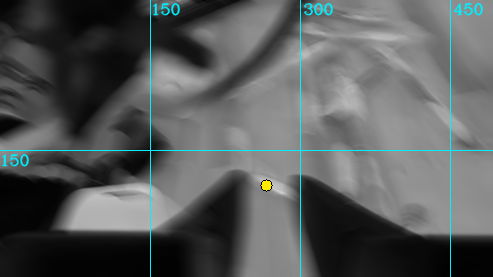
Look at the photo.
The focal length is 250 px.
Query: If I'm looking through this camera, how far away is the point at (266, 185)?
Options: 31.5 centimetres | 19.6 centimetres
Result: 31.5 centimetres
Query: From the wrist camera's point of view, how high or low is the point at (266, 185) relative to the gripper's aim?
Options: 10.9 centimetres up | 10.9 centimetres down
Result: 10.9 centimetres down
